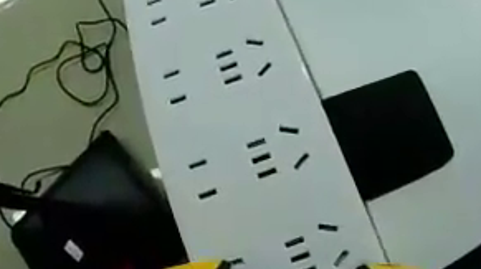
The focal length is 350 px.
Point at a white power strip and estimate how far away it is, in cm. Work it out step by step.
Location: (255, 174)
Edge pixels: (157, 157), (315, 90)
Apparent size = √((315 − 157)² + (157 − 90)²) = 172 px
Real size ≈ 7.2 cm
Distance from the camera = focal length × real size ÷ apparent size = 350 × 7.2 ÷ 172 = 14.7 cm
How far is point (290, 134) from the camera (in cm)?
13.9
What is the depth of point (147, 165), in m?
0.852
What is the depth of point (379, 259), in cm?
12.3
